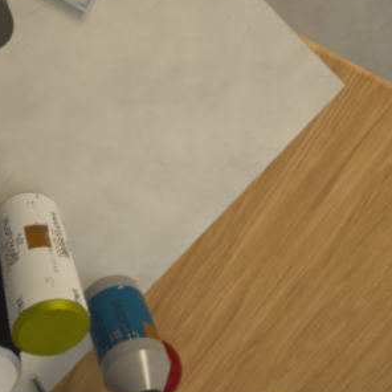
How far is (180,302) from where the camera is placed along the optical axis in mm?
602

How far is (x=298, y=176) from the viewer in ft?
1.832

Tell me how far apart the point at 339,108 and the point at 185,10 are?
0.599ft

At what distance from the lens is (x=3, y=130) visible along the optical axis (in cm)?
41.8

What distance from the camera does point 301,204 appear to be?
1.909ft

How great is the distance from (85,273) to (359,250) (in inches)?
12.39

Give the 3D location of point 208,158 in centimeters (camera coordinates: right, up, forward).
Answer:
(1.1, 3.3, 50.4)

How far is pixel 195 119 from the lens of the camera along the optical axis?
1.561 feet

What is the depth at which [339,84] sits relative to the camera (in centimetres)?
51.0

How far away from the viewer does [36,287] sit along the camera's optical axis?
1.196 ft

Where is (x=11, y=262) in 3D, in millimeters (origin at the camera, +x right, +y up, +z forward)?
(-131, -47, 392)

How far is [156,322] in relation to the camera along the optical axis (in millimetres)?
607

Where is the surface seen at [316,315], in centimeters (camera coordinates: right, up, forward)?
(14.6, -14.5, 70.3)

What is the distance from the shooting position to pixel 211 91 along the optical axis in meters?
0.466
